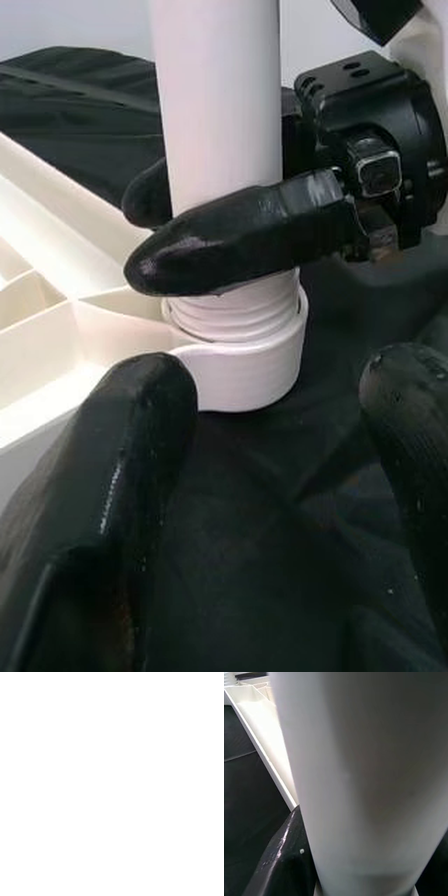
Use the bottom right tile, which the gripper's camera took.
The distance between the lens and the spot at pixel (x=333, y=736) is 45 mm.
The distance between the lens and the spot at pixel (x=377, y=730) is 42 mm.
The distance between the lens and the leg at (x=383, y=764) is 46 mm.
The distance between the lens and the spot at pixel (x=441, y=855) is 59 mm.
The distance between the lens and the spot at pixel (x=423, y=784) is 48 mm.
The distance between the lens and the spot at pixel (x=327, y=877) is 62 mm.
